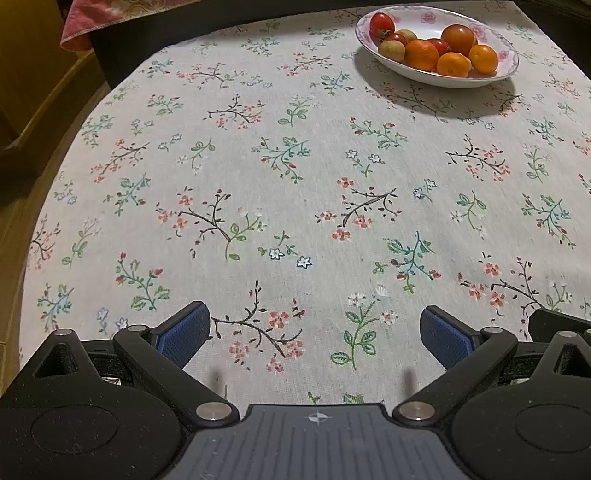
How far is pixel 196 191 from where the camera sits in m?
0.25

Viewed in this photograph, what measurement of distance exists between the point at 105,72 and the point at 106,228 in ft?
1.11

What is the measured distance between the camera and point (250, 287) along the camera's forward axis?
0.21 meters

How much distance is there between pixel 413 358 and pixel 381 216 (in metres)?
0.10

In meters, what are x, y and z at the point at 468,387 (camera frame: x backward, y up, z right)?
(-0.061, -0.032, 0.036)

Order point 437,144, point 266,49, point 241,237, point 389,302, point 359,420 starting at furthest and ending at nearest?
point 266,49, point 437,144, point 241,237, point 389,302, point 359,420

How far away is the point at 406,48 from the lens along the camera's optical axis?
0.29 metres

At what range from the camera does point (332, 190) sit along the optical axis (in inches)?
9.57

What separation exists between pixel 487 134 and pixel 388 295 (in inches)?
7.25

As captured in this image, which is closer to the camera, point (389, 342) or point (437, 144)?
point (389, 342)

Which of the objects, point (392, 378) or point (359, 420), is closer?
point (359, 420)

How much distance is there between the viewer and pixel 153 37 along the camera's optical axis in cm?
39.5

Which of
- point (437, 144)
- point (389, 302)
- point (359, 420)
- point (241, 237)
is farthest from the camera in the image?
point (437, 144)

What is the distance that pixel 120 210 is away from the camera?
24.9 cm

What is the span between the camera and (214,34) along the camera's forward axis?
15.38 inches

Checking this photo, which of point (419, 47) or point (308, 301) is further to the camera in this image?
point (419, 47)

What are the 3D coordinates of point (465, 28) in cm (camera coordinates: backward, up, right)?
(-28.6, 22.8, 17.9)

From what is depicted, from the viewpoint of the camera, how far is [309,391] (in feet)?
0.57

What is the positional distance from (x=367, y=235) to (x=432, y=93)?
18.1 centimetres

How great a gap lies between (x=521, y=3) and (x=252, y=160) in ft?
1.63

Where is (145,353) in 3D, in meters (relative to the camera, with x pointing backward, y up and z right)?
(-0.079, -0.029, -0.039)

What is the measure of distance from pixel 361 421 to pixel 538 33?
1.931 ft

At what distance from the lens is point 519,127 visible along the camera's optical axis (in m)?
0.26
